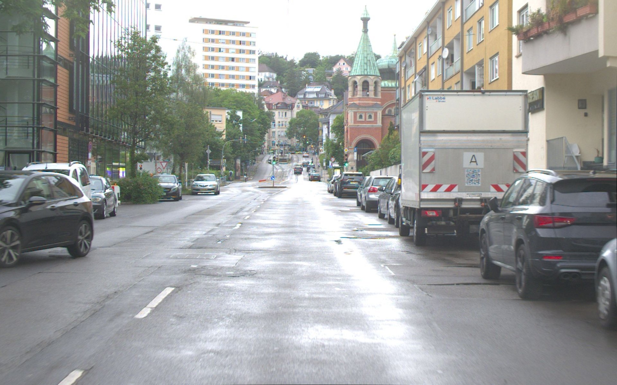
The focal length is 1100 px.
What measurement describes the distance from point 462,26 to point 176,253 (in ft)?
195

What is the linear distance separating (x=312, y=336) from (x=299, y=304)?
2272 mm

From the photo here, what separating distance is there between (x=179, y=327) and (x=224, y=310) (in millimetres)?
1380

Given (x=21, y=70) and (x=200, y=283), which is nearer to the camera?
(x=200, y=283)

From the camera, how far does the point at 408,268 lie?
17232mm

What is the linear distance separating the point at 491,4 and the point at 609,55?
35286mm

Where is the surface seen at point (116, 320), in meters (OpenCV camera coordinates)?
(-1.93, 1.33, 11.18)

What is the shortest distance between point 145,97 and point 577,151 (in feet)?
90.8

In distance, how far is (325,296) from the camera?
13.3 meters

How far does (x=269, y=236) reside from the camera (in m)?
25.0

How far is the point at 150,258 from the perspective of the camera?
18.3 meters

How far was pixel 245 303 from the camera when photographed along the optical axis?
41.4 feet

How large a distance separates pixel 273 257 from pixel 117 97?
45.8m

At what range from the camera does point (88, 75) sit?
2175 inches

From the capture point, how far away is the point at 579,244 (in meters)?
12.9

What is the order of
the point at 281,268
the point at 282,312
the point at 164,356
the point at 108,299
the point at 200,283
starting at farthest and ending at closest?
the point at 281,268 → the point at 200,283 → the point at 108,299 → the point at 282,312 → the point at 164,356

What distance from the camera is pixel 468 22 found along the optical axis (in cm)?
7283

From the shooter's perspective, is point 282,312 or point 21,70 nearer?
point 282,312

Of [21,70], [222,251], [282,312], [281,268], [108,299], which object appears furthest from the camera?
[21,70]

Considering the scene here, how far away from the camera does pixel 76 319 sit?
1119cm

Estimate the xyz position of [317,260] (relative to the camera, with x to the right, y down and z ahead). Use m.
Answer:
(0.18, 1.19, 18.24)

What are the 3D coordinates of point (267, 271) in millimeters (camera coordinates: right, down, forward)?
(-581, 1231, 16373)

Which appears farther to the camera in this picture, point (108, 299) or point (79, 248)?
point (79, 248)
